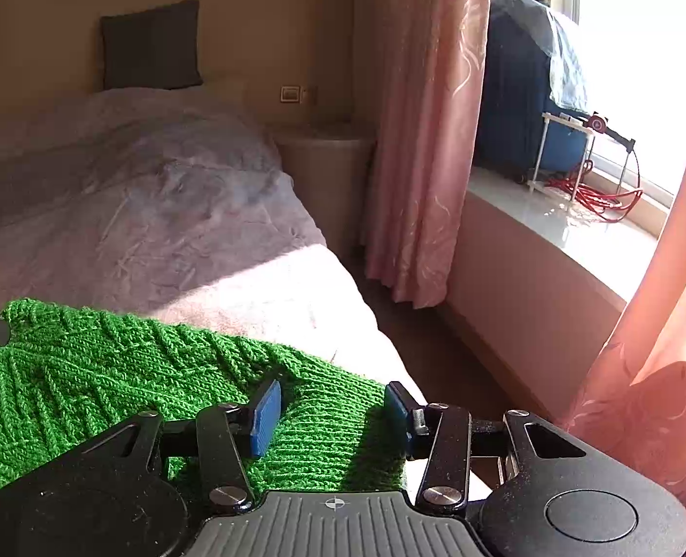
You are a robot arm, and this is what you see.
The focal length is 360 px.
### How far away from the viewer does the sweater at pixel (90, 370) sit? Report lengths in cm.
12cm

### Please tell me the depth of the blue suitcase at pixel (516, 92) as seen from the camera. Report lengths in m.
1.00m

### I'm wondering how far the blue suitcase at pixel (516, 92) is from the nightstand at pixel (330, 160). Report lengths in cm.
68cm

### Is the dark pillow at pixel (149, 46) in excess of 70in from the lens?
no

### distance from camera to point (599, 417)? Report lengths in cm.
54cm

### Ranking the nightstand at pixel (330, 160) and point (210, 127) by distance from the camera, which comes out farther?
the nightstand at pixel (330, 160)

